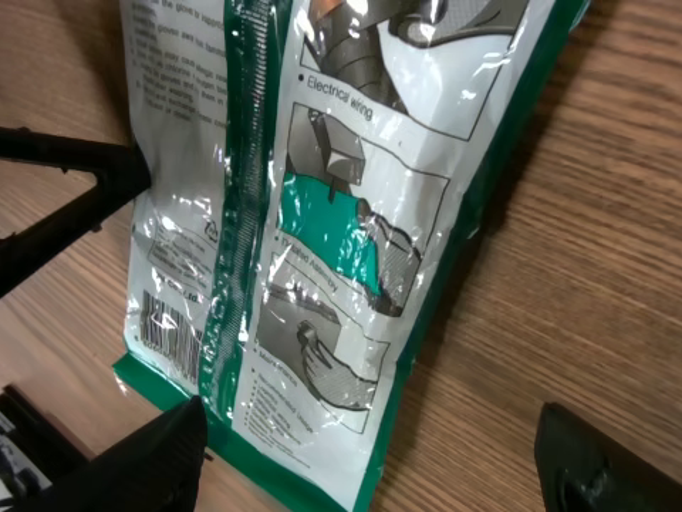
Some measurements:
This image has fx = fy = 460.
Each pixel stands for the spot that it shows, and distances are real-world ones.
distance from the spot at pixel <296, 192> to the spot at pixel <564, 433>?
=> 86 mm
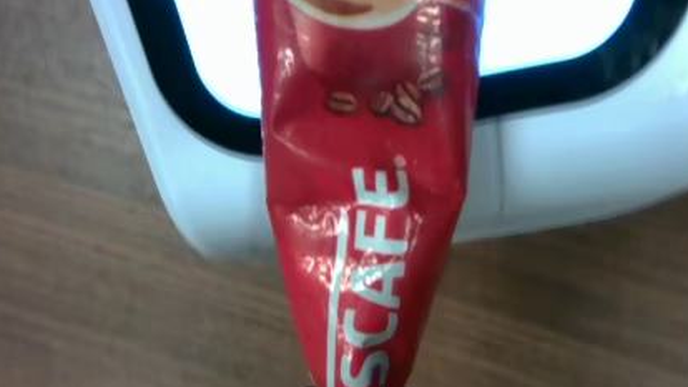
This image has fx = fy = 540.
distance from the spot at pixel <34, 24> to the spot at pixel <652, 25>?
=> 157 mm
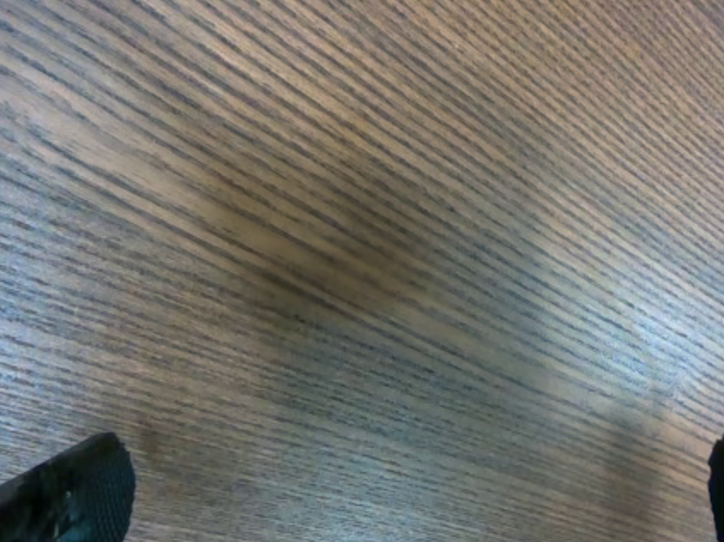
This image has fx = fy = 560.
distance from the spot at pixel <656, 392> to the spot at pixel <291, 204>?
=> 111 mm
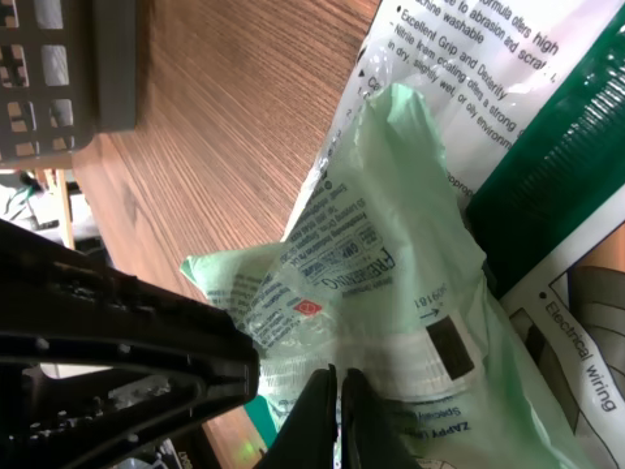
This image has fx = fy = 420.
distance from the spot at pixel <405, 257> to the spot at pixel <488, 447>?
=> 41 mm
